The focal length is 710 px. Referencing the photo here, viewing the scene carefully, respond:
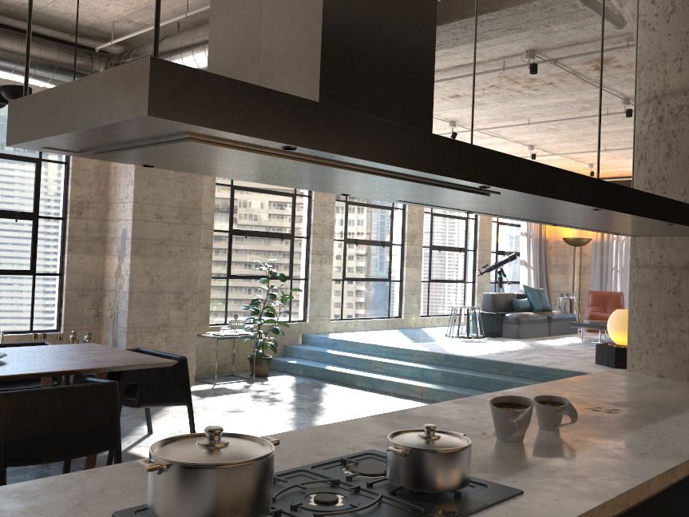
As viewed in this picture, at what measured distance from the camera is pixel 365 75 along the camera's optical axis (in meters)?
1.52

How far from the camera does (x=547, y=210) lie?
2.37 metres

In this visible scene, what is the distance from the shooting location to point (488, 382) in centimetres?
788

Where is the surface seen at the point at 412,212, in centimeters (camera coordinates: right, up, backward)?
(119, 81, -1237)

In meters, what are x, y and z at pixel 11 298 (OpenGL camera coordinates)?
(-3.54, -0.42, -7.65)

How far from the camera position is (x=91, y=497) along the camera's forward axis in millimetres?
1604

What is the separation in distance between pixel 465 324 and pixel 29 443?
10438 millimetres

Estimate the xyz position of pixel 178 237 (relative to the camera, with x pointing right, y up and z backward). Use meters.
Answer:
(-1.94, 0.24, -8.34)

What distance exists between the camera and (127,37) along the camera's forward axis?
678 cm

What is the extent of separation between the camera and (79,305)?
8.10m

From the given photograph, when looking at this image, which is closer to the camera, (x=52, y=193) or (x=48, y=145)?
(x=48, y=145)

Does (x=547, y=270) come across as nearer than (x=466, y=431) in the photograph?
No

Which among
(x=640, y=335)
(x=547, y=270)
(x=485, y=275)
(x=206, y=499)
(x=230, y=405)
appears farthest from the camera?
(x=547, y=270)

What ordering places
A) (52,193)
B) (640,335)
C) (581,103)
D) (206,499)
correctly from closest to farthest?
1. (206,499)
2. (640,335)
3. (52,193)
4. (581,103)

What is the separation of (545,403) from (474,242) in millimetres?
11617

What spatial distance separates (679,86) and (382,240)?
825 centimetres

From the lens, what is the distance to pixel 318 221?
35.3 ft

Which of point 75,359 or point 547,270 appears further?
point 547,270

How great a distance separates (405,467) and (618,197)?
1193 mm

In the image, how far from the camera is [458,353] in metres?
8.75

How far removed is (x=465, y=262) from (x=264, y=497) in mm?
12463

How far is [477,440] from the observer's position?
7.38ft

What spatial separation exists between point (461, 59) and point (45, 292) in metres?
5.16
